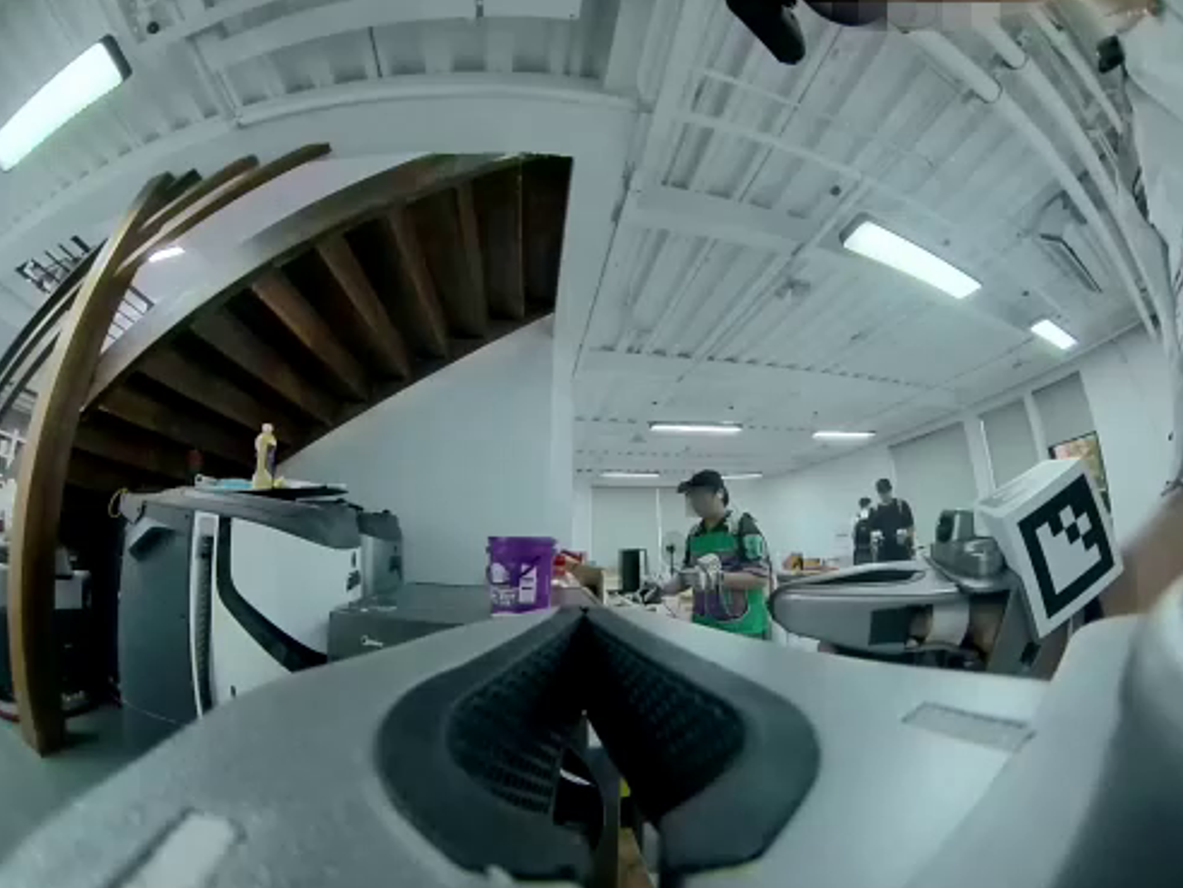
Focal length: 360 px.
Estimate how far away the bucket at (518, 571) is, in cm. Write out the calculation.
True size ≈ 14.6 cm
Edge pixels: (486, 576), (551, 576)
Size in the image = 551 - 486 = 65 px
Depth = focal length · true size / size in the image = 360 · 14.6 / 65 = 80.9 cm
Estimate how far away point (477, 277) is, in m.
1.776
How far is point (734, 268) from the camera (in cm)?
209.9
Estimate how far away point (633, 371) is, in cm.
337.0
